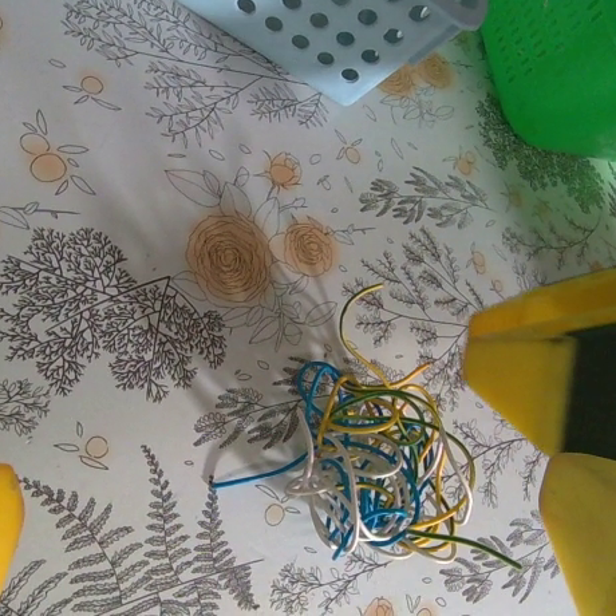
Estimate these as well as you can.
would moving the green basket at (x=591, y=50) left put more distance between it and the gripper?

no

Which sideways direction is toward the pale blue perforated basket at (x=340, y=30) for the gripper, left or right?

right

